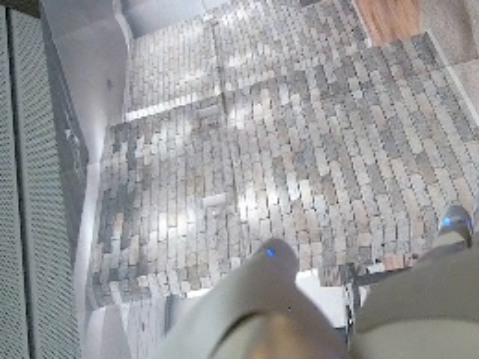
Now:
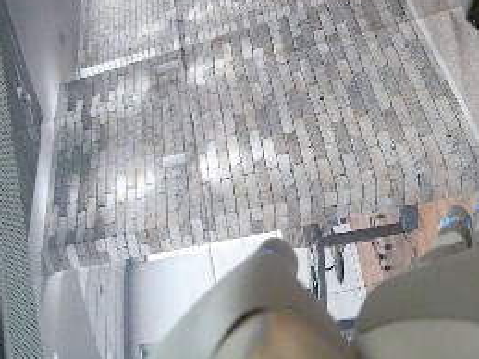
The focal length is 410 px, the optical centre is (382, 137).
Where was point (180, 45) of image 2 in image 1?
[221, 91]
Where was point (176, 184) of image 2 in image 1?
[216, 223]
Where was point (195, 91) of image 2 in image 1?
[235, 134]
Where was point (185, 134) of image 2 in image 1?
[225, 175]
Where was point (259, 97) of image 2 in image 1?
[296, 140]
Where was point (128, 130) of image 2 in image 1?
[170, 171]
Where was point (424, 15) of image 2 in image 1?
[454, 63]
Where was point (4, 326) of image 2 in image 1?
[36, 353]
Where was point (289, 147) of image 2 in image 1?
[324, 188]
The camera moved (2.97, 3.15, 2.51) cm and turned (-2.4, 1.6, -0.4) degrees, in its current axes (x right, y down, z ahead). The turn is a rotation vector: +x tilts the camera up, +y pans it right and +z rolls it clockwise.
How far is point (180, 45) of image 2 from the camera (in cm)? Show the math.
Same point in image 1: (221, 91)
Lens distortion: small, but non-square pixels can throw off triangulation
Depth: about 63.0 cm
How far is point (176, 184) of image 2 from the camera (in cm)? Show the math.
Same point in image 1: (216, 223)
Lens distortion: small, but non-square pixels can throw off triangulation
Depth: about 62.4 cm
